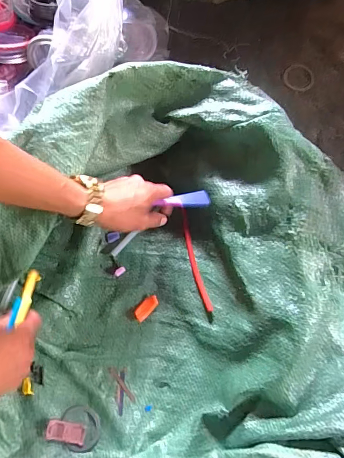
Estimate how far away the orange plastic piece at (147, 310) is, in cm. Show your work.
Edge pixels: (156, 296), (135, 319)
Physical size ≈ 4.9 cm
Size in the image = √((156 − 135)² + (319 − 296)²) = 31 px
Focal length ≈ 360 px
Depth = focal length × physical size / size in the image = 360 × 4.9 / 31 = 56.9 cm
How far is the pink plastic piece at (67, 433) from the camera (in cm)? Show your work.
Edge pixels: (46, 428), (85, 436)
Physical size ≈ 5.7 cm
Size in the image = √((85 − 46)² + (436 − 428)²) = 40 px
Depth = focal length × physical size / size in the image = 360 × 5.7 / 40 = 51.3 cm
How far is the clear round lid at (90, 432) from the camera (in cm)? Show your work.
Edge pixels: (80, 405), (80, 453)
Physical size ≈ 6.9 cm
Size in the image = 453 − 405 = 48 px
Depth = focal length × physical size / size in the image = 360 × 6.9 / 48 = 51.8 cm
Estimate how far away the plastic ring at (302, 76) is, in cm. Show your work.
Edge pixels: (282, 78), (314, 78)
Physical size ≈ 6.1 cm
Size in the image = 314 − 282 = 32 px
Depth = focal length × physical size / size in the image = 360 × 6.1 / 32 = 68.6 cm
